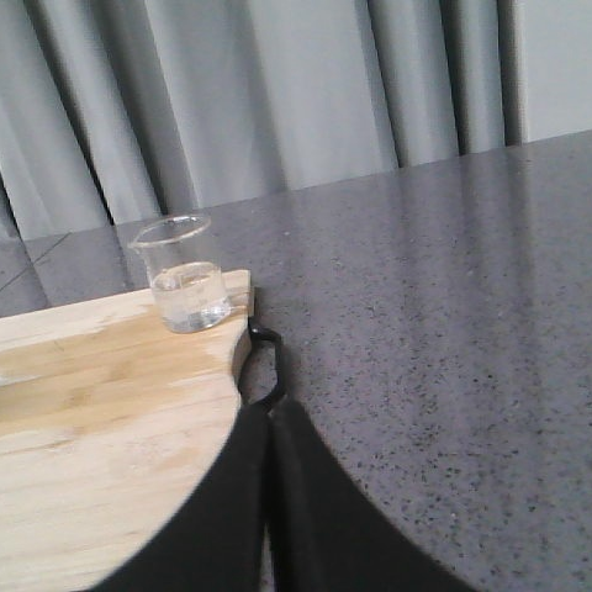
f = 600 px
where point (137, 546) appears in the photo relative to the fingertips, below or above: Below
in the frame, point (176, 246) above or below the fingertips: Above
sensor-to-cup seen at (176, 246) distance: 349 millimetres
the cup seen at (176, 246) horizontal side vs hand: Left
